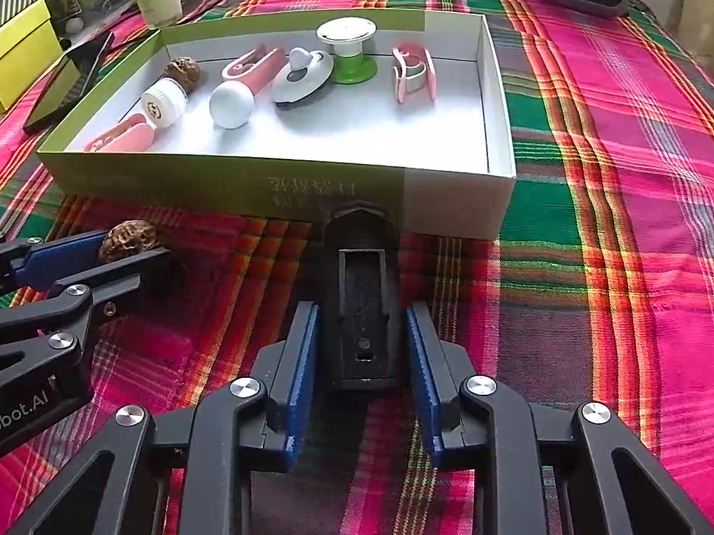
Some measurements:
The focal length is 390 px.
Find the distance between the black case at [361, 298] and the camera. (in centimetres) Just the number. 11.3
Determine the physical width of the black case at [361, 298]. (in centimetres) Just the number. 2.4
